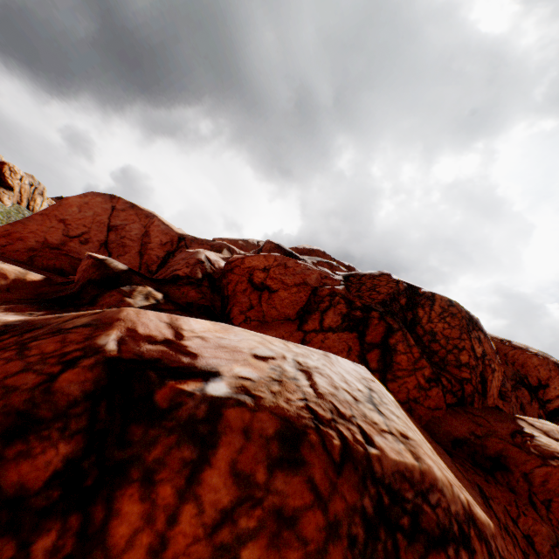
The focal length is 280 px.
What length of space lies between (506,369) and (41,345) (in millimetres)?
28062

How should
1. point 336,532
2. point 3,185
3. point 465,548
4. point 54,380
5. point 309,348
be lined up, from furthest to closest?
point 3,185, point 309,348, point 465,548, point 54,380, point 336,532

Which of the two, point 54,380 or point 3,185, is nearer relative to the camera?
point 54,380

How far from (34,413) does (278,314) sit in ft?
38.0

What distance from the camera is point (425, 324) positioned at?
15.3m

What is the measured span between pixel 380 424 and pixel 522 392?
23.3 metres

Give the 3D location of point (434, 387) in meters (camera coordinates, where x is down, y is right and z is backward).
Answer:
(5.04, 7.24, -13.05)

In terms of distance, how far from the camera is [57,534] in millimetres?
3078

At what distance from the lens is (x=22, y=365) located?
3.89m

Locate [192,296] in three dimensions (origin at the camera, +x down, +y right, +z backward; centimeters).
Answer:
(100, -510, -1641)

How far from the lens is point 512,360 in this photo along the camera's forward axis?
891 inches

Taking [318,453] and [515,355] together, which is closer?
[318,453]

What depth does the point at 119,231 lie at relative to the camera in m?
26.2

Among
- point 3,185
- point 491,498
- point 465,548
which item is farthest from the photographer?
point 3,185

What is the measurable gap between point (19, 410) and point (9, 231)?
28079 mm

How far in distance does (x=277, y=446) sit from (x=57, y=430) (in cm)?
272

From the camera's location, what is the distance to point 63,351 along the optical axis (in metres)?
4.16

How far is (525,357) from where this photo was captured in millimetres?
22188

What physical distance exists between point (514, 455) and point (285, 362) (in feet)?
38.0

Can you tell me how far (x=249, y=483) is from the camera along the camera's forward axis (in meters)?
3.39

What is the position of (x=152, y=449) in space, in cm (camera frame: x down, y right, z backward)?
(214, -160, -352)

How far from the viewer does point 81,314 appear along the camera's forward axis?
18.5 feet

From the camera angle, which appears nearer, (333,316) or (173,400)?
(173,400)
